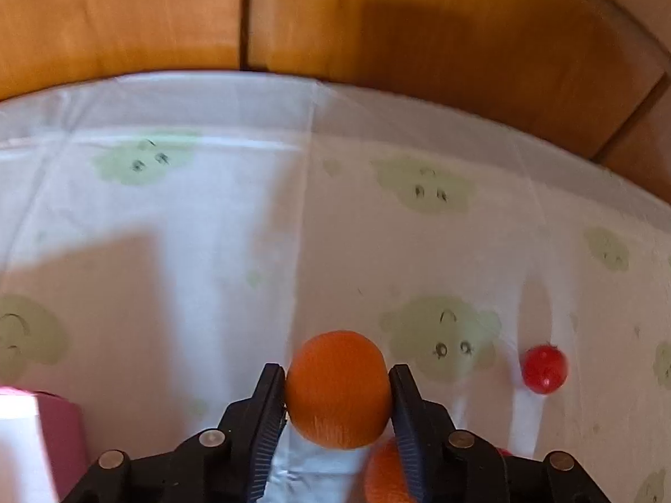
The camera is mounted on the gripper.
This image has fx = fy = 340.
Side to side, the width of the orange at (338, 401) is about 1.3 inches.
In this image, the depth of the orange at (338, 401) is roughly 4.0 inches.
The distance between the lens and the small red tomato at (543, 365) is 5.6 inches.
